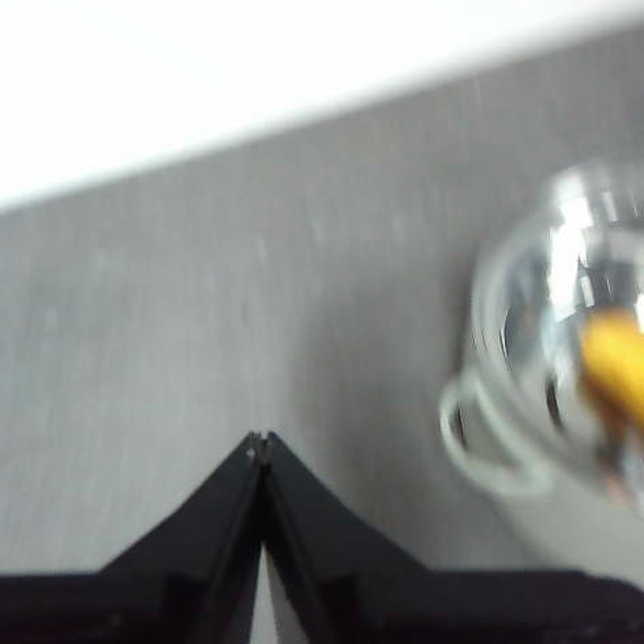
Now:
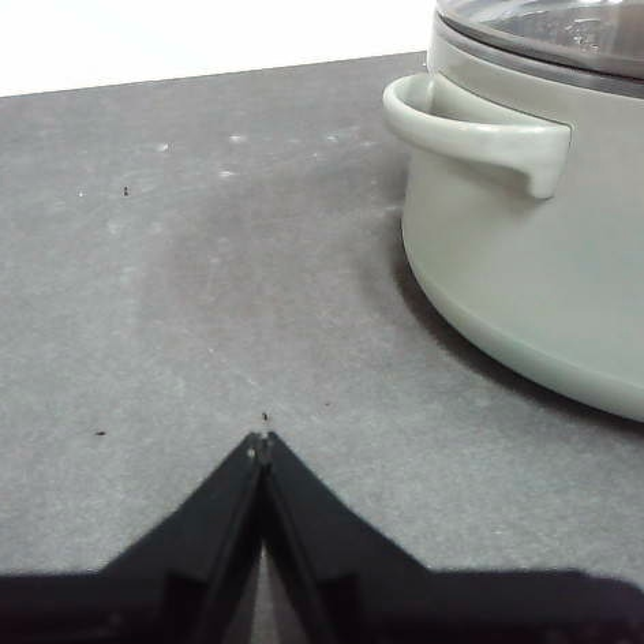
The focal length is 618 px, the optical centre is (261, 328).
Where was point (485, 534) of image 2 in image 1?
hidden
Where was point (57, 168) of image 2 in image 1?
[187, 281]
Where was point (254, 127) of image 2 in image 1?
[329, 208]
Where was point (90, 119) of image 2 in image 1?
[193, 206]
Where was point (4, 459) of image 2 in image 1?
hidden
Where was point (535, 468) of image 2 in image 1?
hidden
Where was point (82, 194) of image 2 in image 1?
[214, 314]
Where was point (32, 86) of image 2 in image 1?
[134, 164]
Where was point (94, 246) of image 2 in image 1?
[238, 377]
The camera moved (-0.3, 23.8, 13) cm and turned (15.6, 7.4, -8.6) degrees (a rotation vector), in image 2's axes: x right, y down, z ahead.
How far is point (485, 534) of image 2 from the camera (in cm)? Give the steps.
Same point in image 1: hidden, so can't triangulate
Depth ≈ 21.7 cm
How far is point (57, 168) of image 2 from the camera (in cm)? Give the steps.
Same point in image 1: (187, 281)
Lens distortion: small
With the camera's turn undone = (187, 281) rotated by (-15.6, -7.4, 8.6) degrees = (98, 434)
Parallax in y = 434 − 168 = 266 px
Pixels from centre = 434 − 328 = 106 px
Depth = (focal length × move down − pixels from centre × move ahead) / parallax = (618 × 23.8 − 106 × 13) / 266 = (14708.4 − 1378) / 266 = 13330.4 / 266 = 50.1 cm
